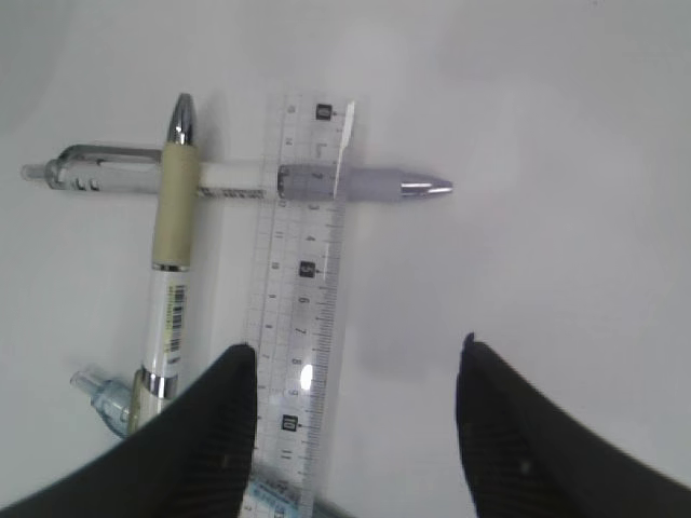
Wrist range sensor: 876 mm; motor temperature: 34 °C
[request] How far away does the beige pen at (x=171, y=249) sit from the point where this was shot in mm?
[reply] 165
[request] What's the depth of the point at (x=606, y=500) in this frame in mm?
[reply] 64
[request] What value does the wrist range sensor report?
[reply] 876 mm
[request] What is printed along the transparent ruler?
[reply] Numbers and fine graduation lines
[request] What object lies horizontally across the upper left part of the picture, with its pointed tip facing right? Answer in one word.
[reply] Pen
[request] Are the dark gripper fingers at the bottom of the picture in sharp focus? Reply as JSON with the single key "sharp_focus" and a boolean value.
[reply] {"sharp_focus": false}
[request] how far apart the grey pen at (x=233, y=180) and the point at (x=385, y=309)
Measure in mm.
[reply] 65
